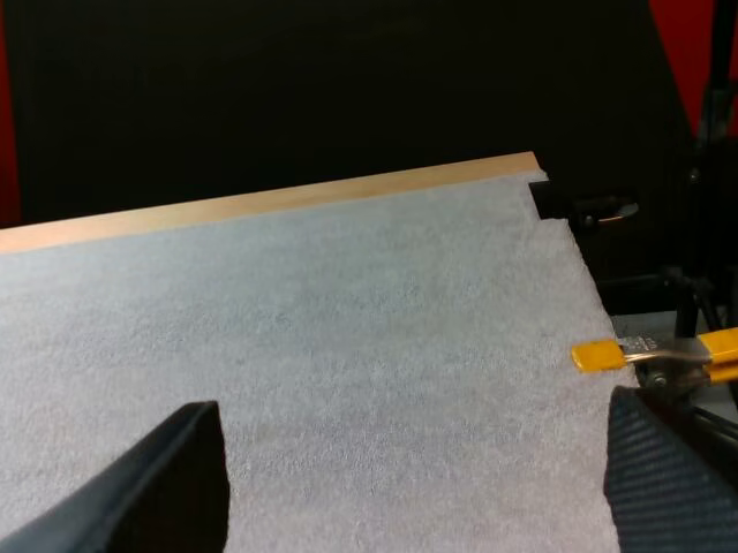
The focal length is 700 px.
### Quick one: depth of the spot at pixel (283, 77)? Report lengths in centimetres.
Approx. 111.4 centimetres.

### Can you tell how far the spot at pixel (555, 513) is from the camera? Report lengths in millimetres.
Approx. 426 millimetres.

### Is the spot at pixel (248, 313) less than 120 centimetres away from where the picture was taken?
Yes.

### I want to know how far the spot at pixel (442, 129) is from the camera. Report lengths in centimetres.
Approx. 112.8 centimetres.

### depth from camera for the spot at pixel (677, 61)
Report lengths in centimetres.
Approx. 110.6 centimetres.

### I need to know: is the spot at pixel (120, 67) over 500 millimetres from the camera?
Yes.

